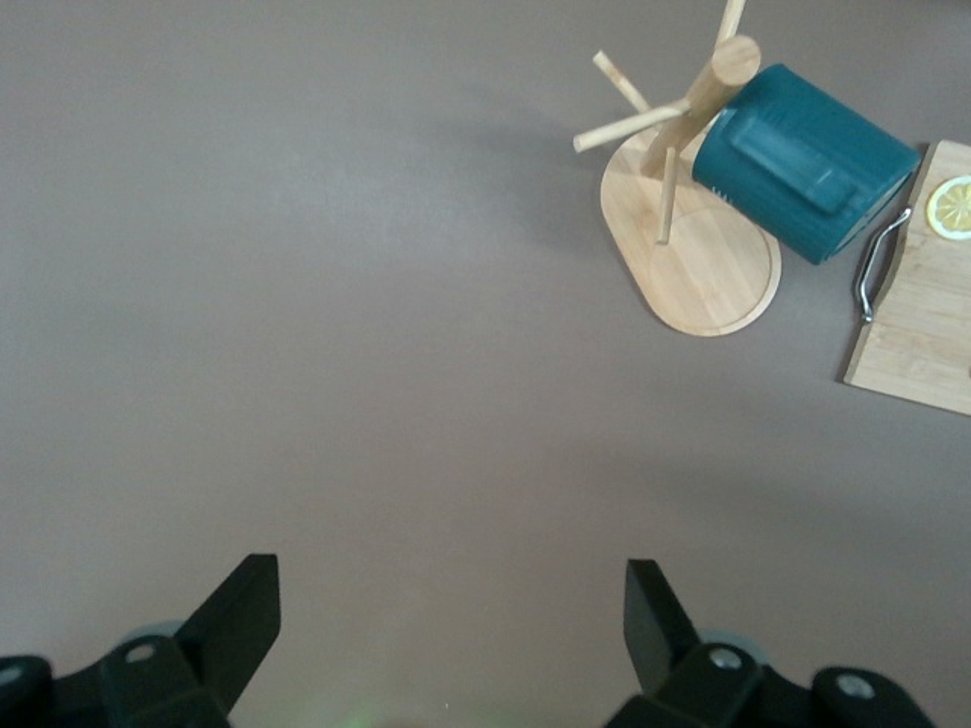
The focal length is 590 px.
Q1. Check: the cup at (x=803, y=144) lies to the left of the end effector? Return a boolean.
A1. False

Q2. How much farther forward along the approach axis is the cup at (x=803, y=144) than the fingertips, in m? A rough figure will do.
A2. 0.16 metres.

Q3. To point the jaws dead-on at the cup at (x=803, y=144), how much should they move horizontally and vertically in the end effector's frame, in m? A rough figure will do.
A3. Right 0.18 metres, up 0.17 metres.

